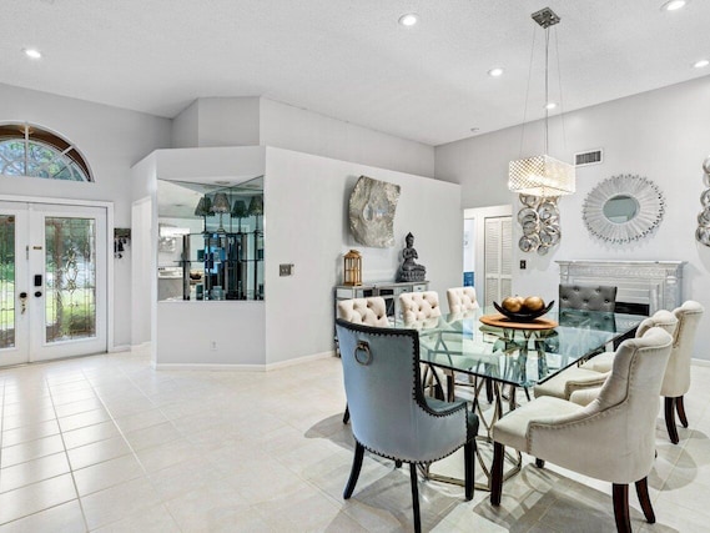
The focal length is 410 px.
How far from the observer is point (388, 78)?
15.2 feet

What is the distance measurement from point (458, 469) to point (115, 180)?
5.36 meters

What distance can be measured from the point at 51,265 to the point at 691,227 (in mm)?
7689

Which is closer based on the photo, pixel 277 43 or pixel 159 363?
pixel 277 43

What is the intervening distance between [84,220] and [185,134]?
68.1 inches

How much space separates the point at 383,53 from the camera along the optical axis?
159 inches

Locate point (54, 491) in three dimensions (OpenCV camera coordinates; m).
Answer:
(-1.69, 1.26, 2.24)

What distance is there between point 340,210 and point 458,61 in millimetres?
2144

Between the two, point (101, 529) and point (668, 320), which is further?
point (668, 320)

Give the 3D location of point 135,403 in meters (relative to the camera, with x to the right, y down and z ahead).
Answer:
(-1.95, 1.22, 3.56)

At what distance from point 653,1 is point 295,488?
4.36 metres

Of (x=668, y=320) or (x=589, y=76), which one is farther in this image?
(x=589, y=76)

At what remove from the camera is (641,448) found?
1861 millimetres

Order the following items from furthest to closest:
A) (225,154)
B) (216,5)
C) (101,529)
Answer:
1. (225,154)
2. (216,5)
3. (101,529)

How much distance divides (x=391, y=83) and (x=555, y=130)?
275 cm

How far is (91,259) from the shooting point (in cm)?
528

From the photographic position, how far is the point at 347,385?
2.16 m

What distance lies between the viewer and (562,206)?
5.92 meters

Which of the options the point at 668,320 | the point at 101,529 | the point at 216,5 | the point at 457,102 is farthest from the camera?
the point at 457,102

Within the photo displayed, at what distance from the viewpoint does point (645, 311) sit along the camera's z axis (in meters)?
5.07

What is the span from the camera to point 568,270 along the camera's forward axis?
5731mm

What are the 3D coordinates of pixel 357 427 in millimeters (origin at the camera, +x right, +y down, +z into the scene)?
(11, 843, 2150)

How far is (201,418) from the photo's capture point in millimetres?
3245
